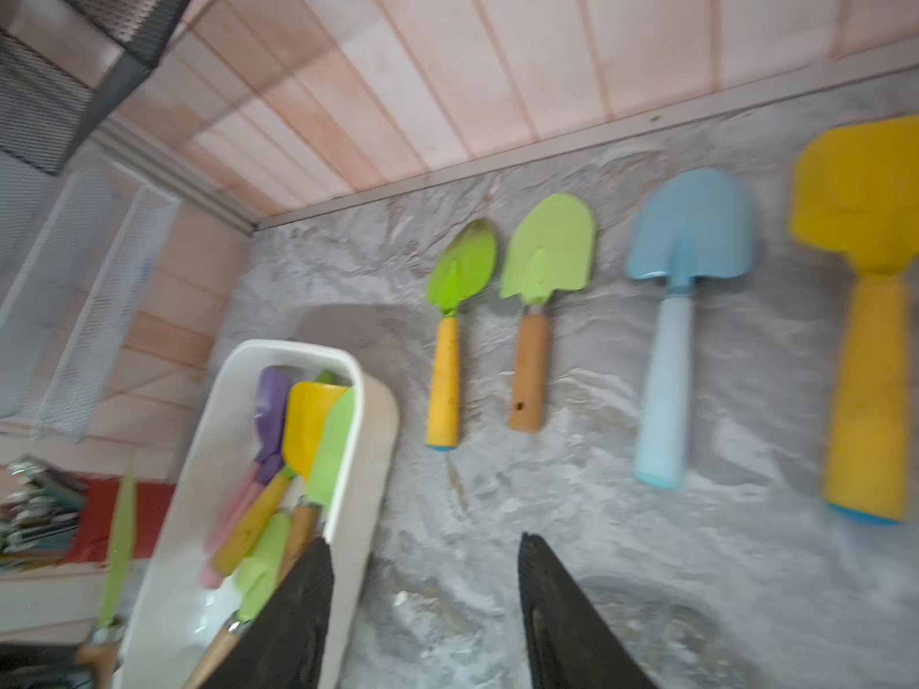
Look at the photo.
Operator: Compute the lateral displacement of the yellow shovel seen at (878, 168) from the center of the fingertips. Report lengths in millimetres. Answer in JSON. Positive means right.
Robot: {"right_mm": 230}
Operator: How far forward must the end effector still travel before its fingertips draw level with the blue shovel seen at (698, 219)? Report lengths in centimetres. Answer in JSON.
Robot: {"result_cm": 19.0}
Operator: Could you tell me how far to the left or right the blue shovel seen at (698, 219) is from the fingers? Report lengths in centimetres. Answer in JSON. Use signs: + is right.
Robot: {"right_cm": 17.0}
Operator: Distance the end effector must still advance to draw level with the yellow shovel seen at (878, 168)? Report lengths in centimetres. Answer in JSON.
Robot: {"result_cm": 15.3}
